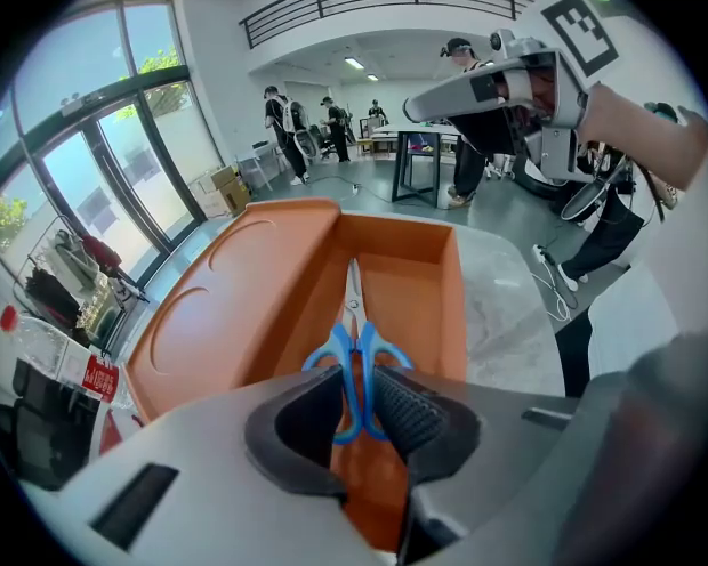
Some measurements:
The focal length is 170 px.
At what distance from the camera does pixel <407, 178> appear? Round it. The camera is separated from pixel <407, 178> by 2.04 meters.
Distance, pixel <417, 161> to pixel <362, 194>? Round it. The 3D distance between pixel <417, 161> and pixel <362, 194> comes to 1.72 meters.
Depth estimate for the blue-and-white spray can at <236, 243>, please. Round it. I can't spot any blue-and-white spray can.
